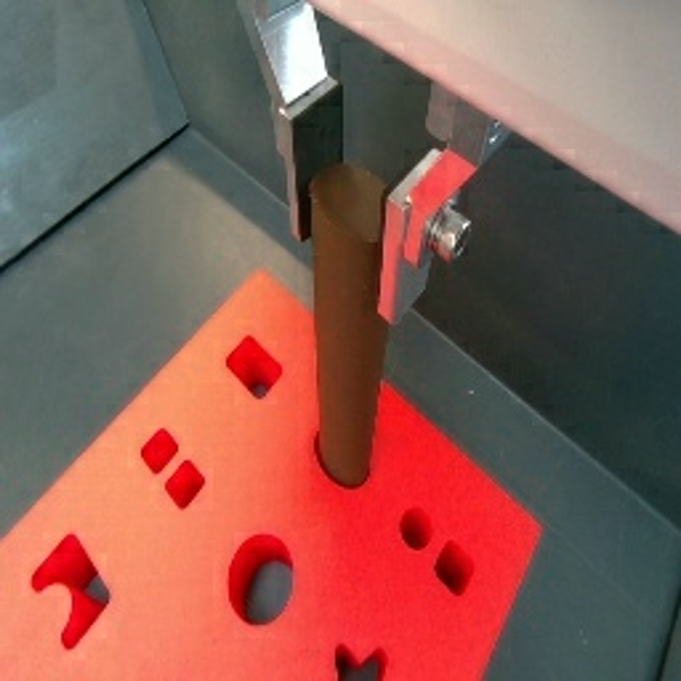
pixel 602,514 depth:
28.7 cm.
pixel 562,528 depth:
28.3 cm.
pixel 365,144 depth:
31.4 cm.
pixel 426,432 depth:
26.0 cm.
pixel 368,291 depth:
14.5 cm.
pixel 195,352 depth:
28.4 cm.
